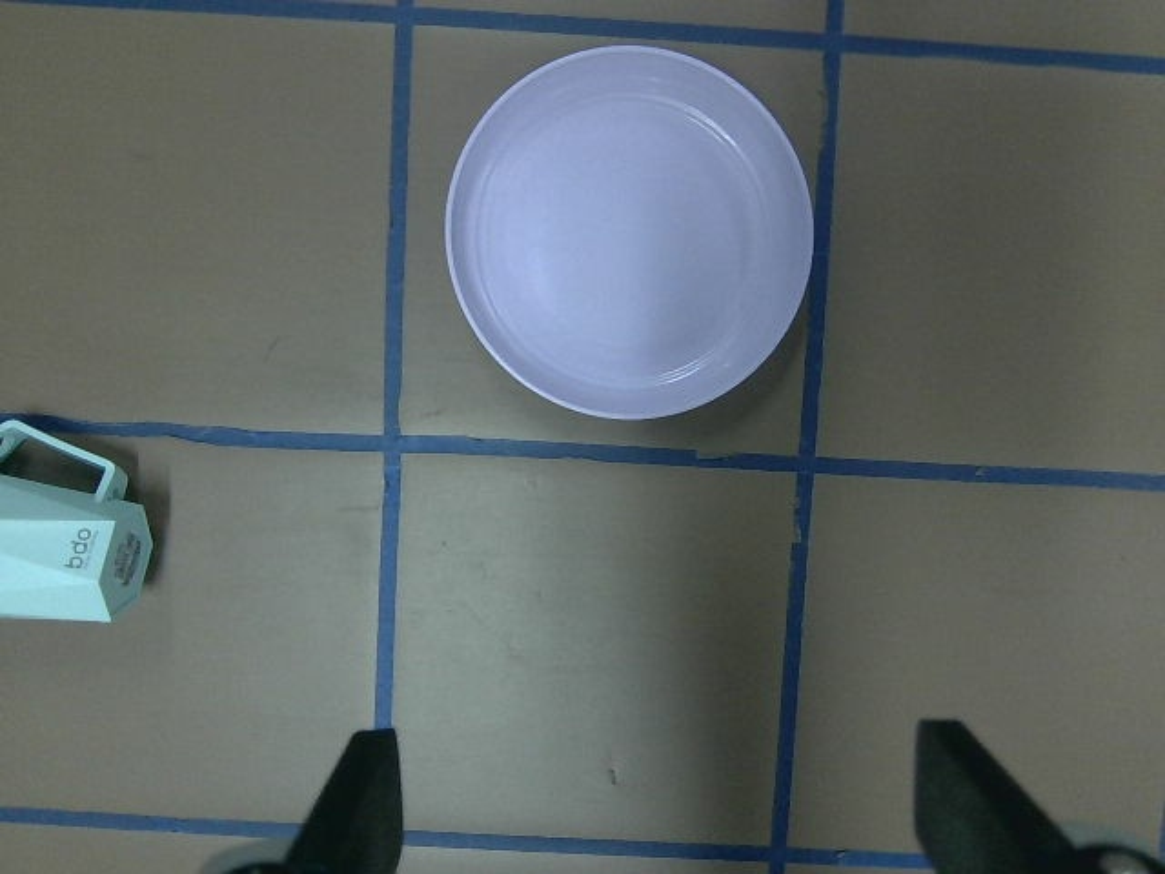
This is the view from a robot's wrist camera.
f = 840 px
The plate is roughly 0.20 m across.
Seen from the camera, the plate lies at a depth of 0.48 m.
The camera is separated from the cup by 0.43 m.
